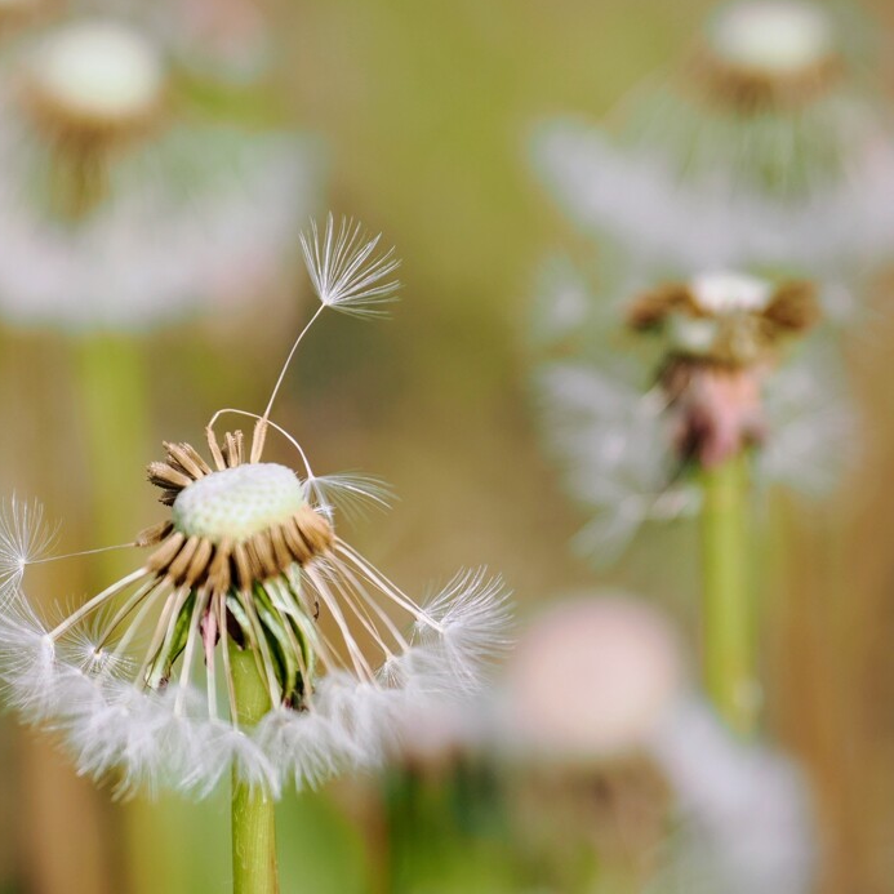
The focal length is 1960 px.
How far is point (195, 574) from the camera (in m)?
0.13
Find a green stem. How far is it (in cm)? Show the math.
Position in the image: (728, 595)
Endpoints: (725, 462), (735, 729)
Apparent size = √((735 - 725)² + (729 - 462)²) = 267 px
Physical size ≈ 2.3 cm
Depth = focal length × physical size / apparent size = 1960 × 2.3 / 267 = 16.9 cm
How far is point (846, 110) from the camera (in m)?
0.23
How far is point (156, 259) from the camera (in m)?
0.25
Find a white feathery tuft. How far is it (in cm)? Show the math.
Position in the image: (209, 741)
Endpoints: (10, 706), (477, 681)
Apparent size = √((477 - 10)² + (706 - 681)²) = 468 px
Physical size ≈ 3.2 cm
Depth = focal length × physical size / apparent size = 1960 × 3.2 / 468 = 13.4 cm
